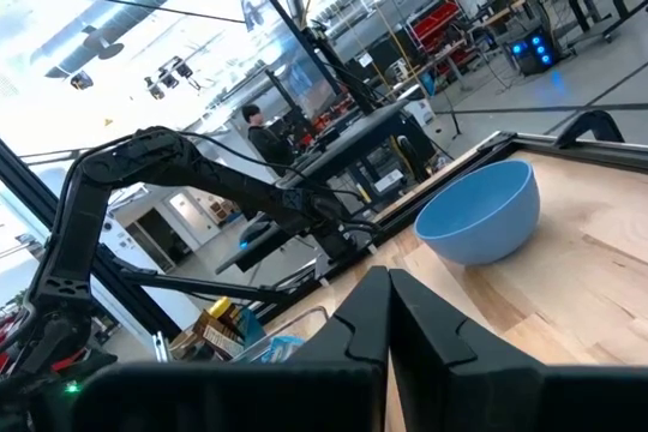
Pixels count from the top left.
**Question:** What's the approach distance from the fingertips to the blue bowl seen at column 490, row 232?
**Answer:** 26.8 cm

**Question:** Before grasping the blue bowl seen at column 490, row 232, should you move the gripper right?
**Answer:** yes

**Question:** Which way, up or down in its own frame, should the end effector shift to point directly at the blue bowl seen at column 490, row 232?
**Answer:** down

